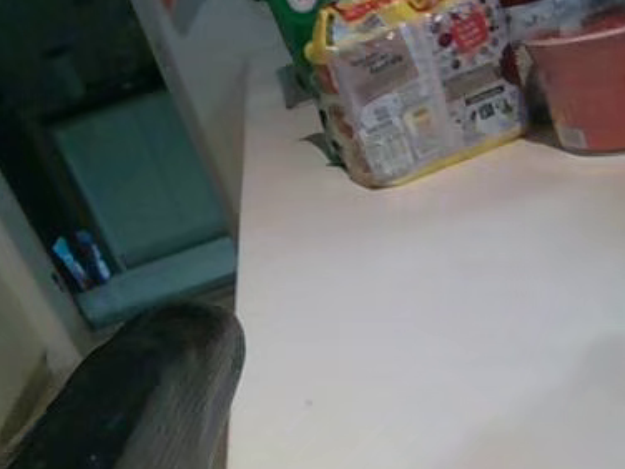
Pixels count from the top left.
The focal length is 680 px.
- Give me the range from the camera to the spot at pixel column 258, row 291. Reply in plain English.
- The distance between the lens and the spot at pixel column 258, row 291 is 42.4 cm.
- Please determine how far apart the spot at pixel column 354, row 230 and the spot at pixel column 562, row 223 are. Reply in plain English.
- As the crow flies, the spot at pixel column 354, row 230 to the spot at pixel column 562, row 223 is 14.9 cm.
- Please determine how far apart the spot at pixel column 296, row 125 and the spot at pixel column 329, row 293 are. Reply in plain English.
- From the spot at pixel column 296, row 125 to the spot at pixel column 329, row 293 it is 48.1 cm.
- Let me know the depth of the spot at pixel column 562, row 223. Reply in plain English.
- As far as I can tell, the spot at pixel column 562, row 223 is 36.1 cm from the camera.
- What's the distance from my viewpoint to the spot at pixel column 589, row 5? Reply in plain English.
- The camera sees the spot at pixel column 589, row 5 at a depth of 48.8 cm.
